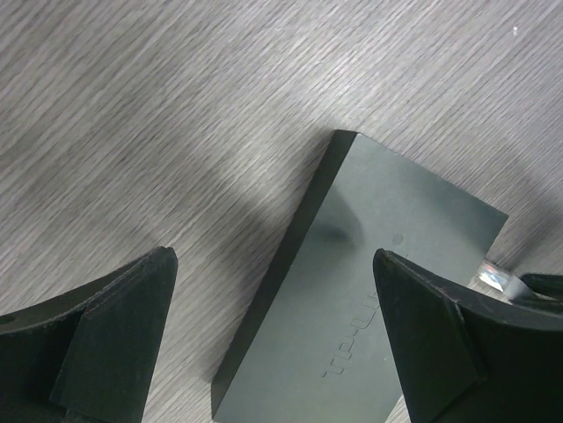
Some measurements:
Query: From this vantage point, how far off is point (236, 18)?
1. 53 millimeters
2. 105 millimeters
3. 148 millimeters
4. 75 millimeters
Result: 3.
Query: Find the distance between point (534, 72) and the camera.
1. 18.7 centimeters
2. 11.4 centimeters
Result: 1.
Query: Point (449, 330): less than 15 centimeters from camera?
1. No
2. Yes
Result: 2.
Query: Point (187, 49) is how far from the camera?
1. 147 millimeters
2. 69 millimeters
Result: 1.
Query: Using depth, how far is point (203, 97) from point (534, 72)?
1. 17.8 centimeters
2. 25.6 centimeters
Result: 1.
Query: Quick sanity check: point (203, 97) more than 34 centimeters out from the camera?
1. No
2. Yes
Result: 1.
